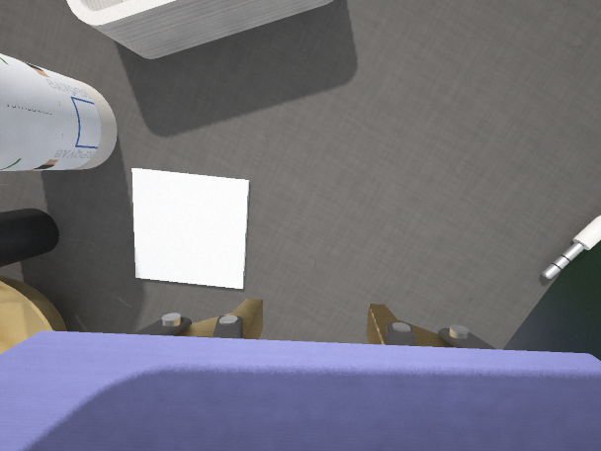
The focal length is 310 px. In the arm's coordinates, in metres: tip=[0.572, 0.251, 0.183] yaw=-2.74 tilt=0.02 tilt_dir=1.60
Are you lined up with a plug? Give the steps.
Plug: pixel (583, 241)
Where the gripper would land: (319, 238)
Error right in the picture ≈ 0.172 m
Error up in the picture ≈ 0.008 m
Picture right, in the arm's axes = (cos(yaw), sin(yaw)) = (cos(-2.74), sin(-2.74)) = (-0.920, -0.391)
Picture up, in the arm's axes = (-sin(yaw), cos(yaw)) = (0.391, -0.920)
Move = error right · picture right + error up · picture up = 0.172 · (-0.920, -0.391) + 0.008 · (0.391, -0.920) = (-0.155, -0.075) m
New position = tip + move = (0.572, 0.251) + (-0.155, -0.075) = (0.417, 0.176) m
Length of the move = √((-0.155)² + (-0.075)²) = 0.172 m
Lined up (within 0.02 m)? 0.172 ≥ 0.02, so no
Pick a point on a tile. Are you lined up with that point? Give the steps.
Tile: pixel (190, 227)
Where the gripper would land: (319, 238)
Error right in the picture ≈ -0.089 m
Error up in the picture ≈ 0.004 m
Picture right, in the arm's axes = (cos(yaw), sin(yaw)) = (cos(-2.74), sin(-2.74)) = (-0.920, -0.391)
Picture up, in the arm's axes = (-sin(yaw), cos(yaw)) = (0.391, -0.920)
Move = error right · picture right + error up · picture up = -0.089 · (-0.920, -0.391) + 0.004 · (0.391, -0.920) = (0.083, 0.031) m
New position = tip + move = (0.572, 0.251) + (0.083, 0.031) = (0.655, 0.282) m
Length of the move = √(0.083² + 0.031²) = 0.089 m
Lined up (within 0.02 m)? 0.089 ≥ 0.02, so no
